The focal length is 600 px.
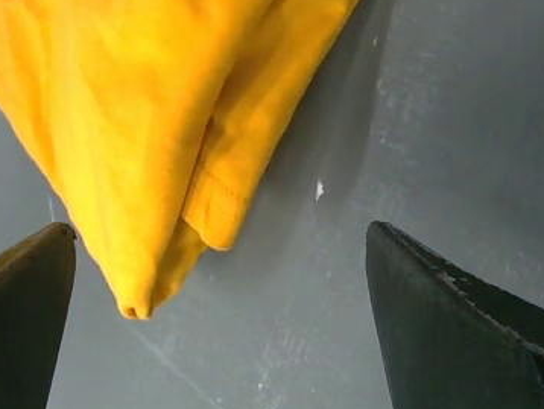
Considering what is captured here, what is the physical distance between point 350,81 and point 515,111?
0.160 feet

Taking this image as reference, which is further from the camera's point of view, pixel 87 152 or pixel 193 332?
pixel 193 332

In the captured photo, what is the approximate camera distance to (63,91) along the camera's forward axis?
0.697 ft

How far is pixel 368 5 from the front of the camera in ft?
0.55

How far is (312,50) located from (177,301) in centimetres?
14.1

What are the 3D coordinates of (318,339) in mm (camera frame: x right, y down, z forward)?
(16, 47, 214)

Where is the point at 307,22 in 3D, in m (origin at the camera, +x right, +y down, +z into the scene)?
(0.010, -0.049, 0.159)

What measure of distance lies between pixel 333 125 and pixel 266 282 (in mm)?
68

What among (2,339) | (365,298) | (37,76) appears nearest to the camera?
(2,339)

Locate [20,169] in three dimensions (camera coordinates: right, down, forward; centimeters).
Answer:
(-14.3, -2.0, 33.0)

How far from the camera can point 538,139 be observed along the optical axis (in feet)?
0.49

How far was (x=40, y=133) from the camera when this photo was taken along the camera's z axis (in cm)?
24.5

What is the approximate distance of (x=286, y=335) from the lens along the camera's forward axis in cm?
22.4

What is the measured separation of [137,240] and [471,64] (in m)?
0.11

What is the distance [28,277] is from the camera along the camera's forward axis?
0.11 metres

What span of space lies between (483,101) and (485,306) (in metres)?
0.08

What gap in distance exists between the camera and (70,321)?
333 mm

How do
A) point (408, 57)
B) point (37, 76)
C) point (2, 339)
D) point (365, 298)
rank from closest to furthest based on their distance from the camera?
point (2, 339) → point (408, 57) → point (365, 298) → point (37, 76)

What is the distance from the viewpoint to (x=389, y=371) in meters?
0.13

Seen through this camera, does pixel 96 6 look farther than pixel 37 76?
No

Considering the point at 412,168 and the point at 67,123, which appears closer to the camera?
the point at 412,168

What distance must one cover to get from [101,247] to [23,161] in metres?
0.14

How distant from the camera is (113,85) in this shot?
0.18m
